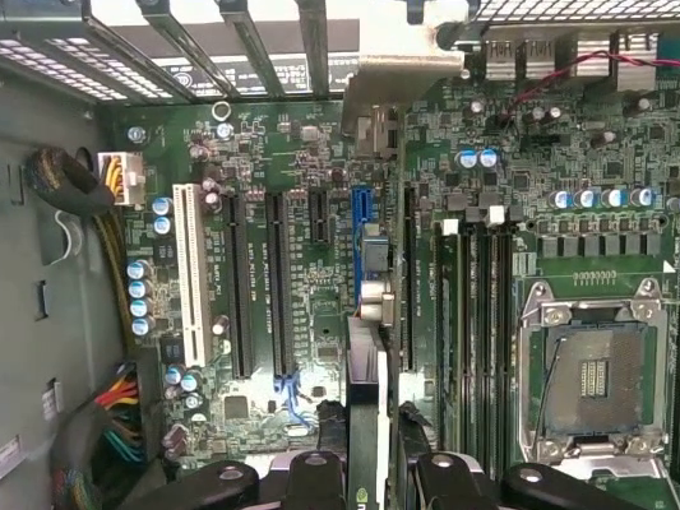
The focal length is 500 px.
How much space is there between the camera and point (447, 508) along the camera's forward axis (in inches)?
3.39

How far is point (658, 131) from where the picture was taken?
0.240 meters

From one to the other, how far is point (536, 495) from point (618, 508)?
14 mm

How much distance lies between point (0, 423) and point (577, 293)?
24.8 centimetres

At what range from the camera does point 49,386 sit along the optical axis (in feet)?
0.624

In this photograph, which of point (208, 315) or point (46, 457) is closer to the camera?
point (46, 457)

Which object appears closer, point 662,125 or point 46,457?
point 46,457

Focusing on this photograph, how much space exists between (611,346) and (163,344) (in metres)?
0.223

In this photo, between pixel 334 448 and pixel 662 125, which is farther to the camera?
pixel 662 125

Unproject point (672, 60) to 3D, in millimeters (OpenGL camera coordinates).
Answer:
(153, 89, -227)

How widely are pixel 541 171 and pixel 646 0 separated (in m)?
0.082

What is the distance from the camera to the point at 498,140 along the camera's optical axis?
0.241 metres

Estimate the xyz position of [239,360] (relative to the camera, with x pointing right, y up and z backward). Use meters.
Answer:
(-0.049, -0.052, -0.247)

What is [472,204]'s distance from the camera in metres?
0.243

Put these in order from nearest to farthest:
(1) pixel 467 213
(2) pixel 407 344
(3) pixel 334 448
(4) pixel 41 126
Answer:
(3) pixel 334 448 → (4) pixel 41 126 → (1) pixel 467 213 → (2) pixel 407 344

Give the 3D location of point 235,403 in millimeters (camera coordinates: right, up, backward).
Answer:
(-52, -75, -251)

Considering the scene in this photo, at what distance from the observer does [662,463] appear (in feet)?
0.817

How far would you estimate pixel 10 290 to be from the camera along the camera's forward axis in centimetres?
17.1

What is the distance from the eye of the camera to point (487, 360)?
0.249m

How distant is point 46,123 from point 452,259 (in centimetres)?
18.3

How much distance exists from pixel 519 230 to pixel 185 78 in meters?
0.158

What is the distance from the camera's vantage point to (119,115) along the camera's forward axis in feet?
0.780

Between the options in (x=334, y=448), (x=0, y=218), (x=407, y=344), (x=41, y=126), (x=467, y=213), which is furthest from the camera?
(x=407, y=344)
